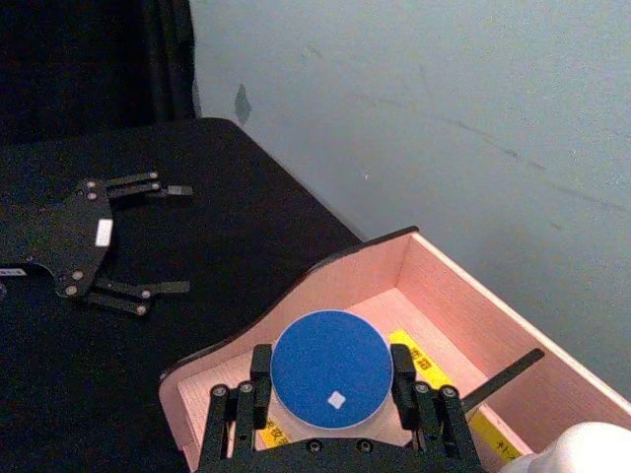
Q1. distance camera the point at (x=334, y=325)
Measure in cm.
A1. The point at (x=334, y=325) is at a depth of 16.0 cm.

Q2. Measure how much further back the point at (x=436, y=391) is relative to the point at (x=615, y=431). Measure in cm.
A2. Compared with the point at (x=615, y=431), the point at (x=436, y=391) is farther from the lens by 2.9 cm.

Q3. What's the depth of the point at (x=592, y=46) in this frame (cm)?
A3. Along the camera's viewing axis, the point at (x=592, y=46) is 22.9 cm out.

Q4. How far is the point at (x=436, y=391) away from the point at (x=615, y=431) (cm)?
A4. As the crow flies, the point at (x=436, y=391) to the point at (x=615, y=431) is 5.2 cm.

Q5. Roughly how far is the point at (x=353, y=360) from the point at (x=472, y=413) in the actual scene (cm)?
A5. The estimated distance from the point at (x=472, y=413) to the point at (x=353, y=360) is 7.7 cm.

Q6. How much extra distance from the camera does the point at (x=63, y=204) have compared with the point at (x=353, y=360) (cm)?
A6. The distance from the camera to the point at (x=63, y=204) minus the distance to the point at (x=353, y=360) comes out to 10.2 cm.

Q7. Please tell me the depth of the point at (x=472, y=413) as seen from the camera. Measure in cm.
A7. From the viewpoint of this photo, the point at (x=472, y=413) is 18.5 cm away.

